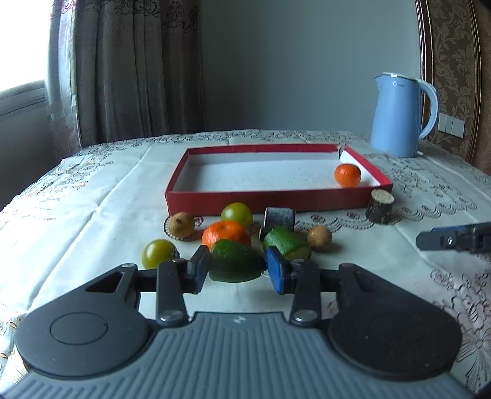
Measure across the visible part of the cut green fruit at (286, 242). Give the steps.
Physical span ≈ 4.4 cm
Edge pixels: (266, 235), (311, 252)
Span in pixels = √((311 - 266)² + (252 - 235)²) = 48 px
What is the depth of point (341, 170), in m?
0.329
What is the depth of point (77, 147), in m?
0.637
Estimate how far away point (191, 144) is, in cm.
56.3
